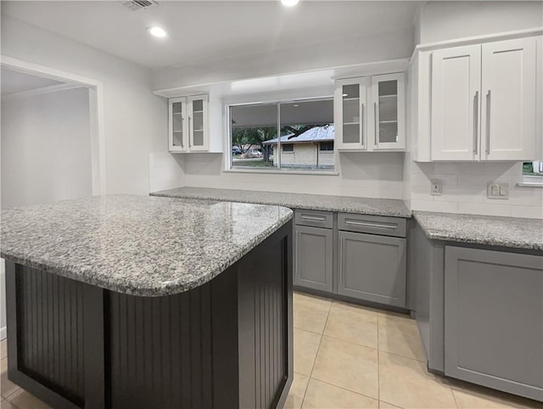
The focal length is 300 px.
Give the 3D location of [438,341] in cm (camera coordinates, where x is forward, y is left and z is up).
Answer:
(176, -100, -82)

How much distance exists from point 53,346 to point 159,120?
297 cm

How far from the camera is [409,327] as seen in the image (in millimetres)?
2354

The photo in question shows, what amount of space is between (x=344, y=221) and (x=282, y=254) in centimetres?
128

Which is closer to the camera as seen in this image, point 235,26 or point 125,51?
point 235,26

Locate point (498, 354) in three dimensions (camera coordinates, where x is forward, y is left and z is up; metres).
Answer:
(1.62, -1.24, -0.82)

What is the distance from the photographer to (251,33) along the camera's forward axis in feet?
8.68

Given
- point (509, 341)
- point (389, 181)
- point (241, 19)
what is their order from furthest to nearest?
point (389, 181) → point (241, 19) → point (509, 341)

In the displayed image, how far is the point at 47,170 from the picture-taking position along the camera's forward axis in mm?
4426

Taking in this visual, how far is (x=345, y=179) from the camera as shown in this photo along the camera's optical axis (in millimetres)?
3266

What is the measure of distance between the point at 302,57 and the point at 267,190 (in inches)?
61.3

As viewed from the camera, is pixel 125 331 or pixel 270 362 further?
pixel 270 362

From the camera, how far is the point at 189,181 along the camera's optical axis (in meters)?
4.26

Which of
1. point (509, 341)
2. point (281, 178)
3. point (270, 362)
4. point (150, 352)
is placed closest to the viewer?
point (150, 352)

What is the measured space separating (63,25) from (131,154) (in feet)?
4.28

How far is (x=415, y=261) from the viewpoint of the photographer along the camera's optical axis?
2381mm

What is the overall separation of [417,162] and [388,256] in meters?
0.80

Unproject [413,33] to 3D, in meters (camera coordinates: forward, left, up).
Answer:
(2.48, -1.19, 1.44)

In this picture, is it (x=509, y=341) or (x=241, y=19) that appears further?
(x=241, y=19)

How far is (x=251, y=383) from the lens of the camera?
1.11 metres

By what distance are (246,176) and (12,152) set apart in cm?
402

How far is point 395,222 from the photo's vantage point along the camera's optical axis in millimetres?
2426

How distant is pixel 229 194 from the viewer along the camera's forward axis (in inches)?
136
